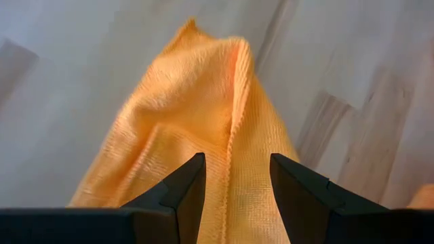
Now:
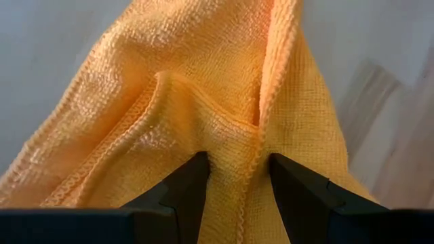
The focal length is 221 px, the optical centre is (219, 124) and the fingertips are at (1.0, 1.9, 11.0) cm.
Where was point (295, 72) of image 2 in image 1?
[255, 113]
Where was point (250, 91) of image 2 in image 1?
[225, 130]
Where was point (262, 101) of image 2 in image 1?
[231, 134]
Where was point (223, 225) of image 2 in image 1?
[210, 228]
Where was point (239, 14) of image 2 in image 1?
[213, 80]
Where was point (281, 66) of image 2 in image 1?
[241, 109]
